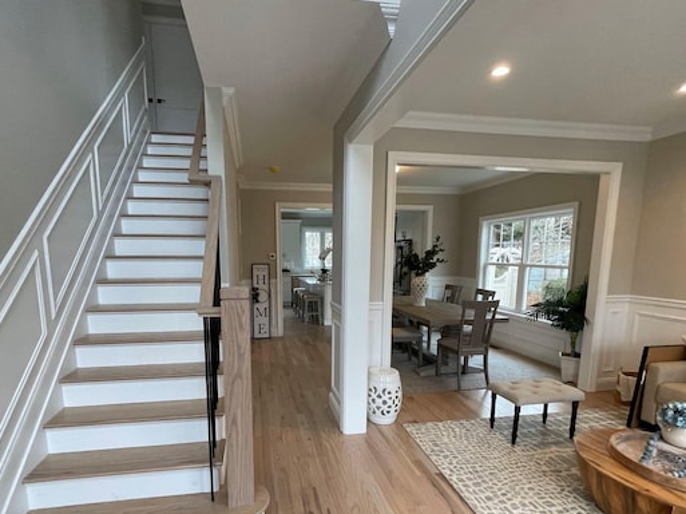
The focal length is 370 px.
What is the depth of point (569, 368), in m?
4.129
